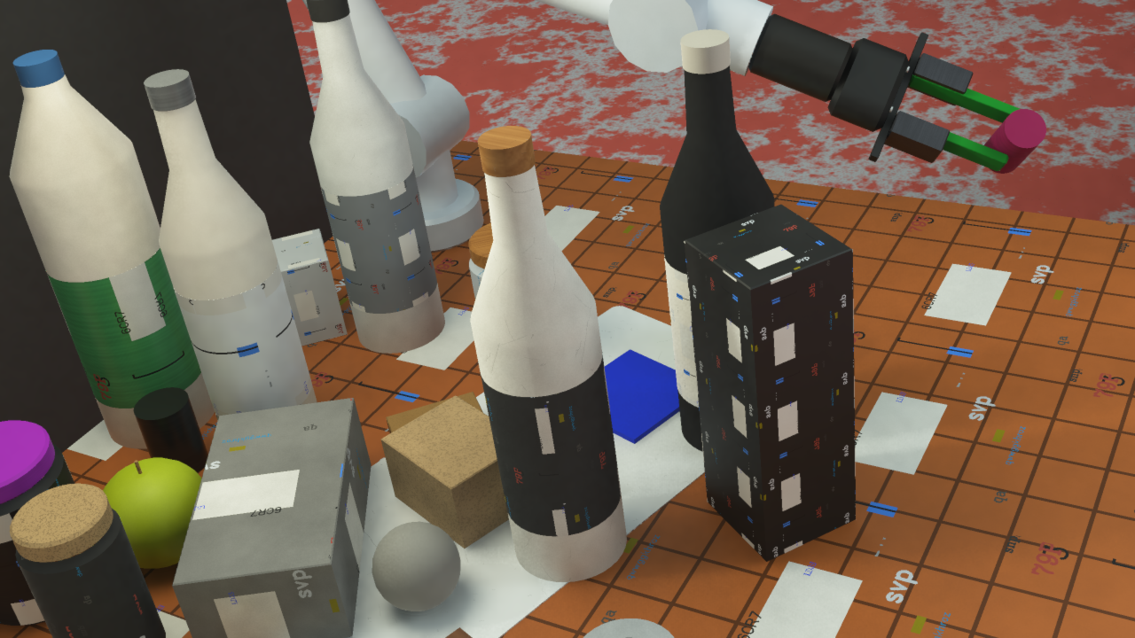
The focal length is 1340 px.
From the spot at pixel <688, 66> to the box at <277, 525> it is thirty-nine centimetres.
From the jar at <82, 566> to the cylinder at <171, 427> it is twenty-two centimetres.
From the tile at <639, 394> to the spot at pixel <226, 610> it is thirty-five centimetres.
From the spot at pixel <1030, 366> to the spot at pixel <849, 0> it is two hundred sixty-four centimetres.
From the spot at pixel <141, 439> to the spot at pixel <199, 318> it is sixteen centimetres.
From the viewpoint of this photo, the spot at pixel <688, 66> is eighty-three centimetres away.
